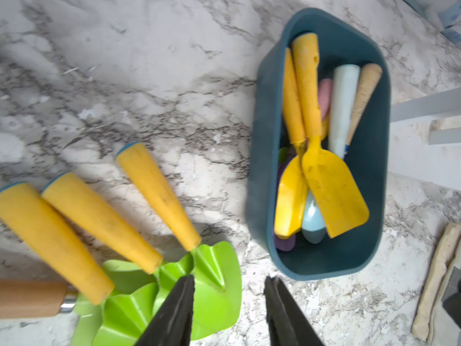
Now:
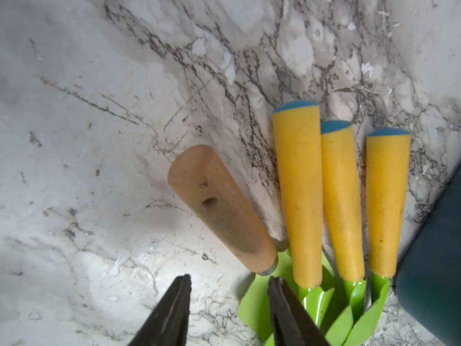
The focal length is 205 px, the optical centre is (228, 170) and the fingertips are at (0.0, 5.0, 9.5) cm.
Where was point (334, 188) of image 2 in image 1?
[79, 222]
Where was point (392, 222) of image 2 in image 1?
[169, 209]
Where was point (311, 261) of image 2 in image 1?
[86, 284]
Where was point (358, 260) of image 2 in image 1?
[145, 255]
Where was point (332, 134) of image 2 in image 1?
[46, 190]
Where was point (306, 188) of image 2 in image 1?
[37, 245]
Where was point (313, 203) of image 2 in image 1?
[51, 250]
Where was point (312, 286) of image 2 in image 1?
[102, 298]
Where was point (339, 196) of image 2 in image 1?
[88, 225]
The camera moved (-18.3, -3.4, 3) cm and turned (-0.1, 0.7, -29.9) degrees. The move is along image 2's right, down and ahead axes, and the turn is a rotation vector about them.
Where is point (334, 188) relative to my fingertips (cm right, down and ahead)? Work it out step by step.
In image 1: (79, 222)
Lens distortion: small
Without the rotation = (79, 222) rotated by (0.1, -0.7, 29.9) degrees = (69, 140)
Parallax in x = 69 - 334 = -265 px
Pixels from centre = 69 - 228 = -159 px
Depth = (focal length * move right - pixels from centre * move ahead) / parallax = (205 * (-18.3) - (-159) * 3) / (-265) = (-3751.5 - (-477)) / (-265) = -3274.5 / (-265) = 12.4 cm
Right of the camera = (x - centre x) * depth / focal length = (334 - 228) * 12.4 / 205 = 6.4 cm
Down from the camera = (y - centre y) * depth / focal length = (188 - 170) * 12.4 / 205 = 1.1 cm
Offset = (right, down, depth) - fingertips = (6.4, 1.1, 12.4) - (0.0, 5.0, 9.5) = (6.4, -3.9, 2.9) cm
Would closing now pinch that exact spot? no
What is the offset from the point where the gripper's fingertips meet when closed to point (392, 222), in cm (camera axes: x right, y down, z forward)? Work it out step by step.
In image 1: (169, 209)
Lens distortion: small
Without the rotation = (169, 209) rotated by (0.1, -0.7, 29.9) degrees = (155, 173)
Parallax in x = 155 - 392 = -237 px
Pixels from centre = 155 - 228 = -73 px
Depth = (focal length * move right - pixels from centre * move ahead) / parallax = (205 * (-18.3) - (-73) * 3) / (-237) = (-3751.5 - (-219)) / (-237) = -3532.5 / (-237) = 14.9 cm
Right of the camera ≈ 12.0 cm
Down from the camera ≈ 3.5 cm
Offset = (right, down, depth) - fingertips = (12.0, 3.5, 14.9) - (0.0, 5.0, 9.5) = (12.0, -1.5, 5.4) cm
Would closing now pinch that exact spot? no
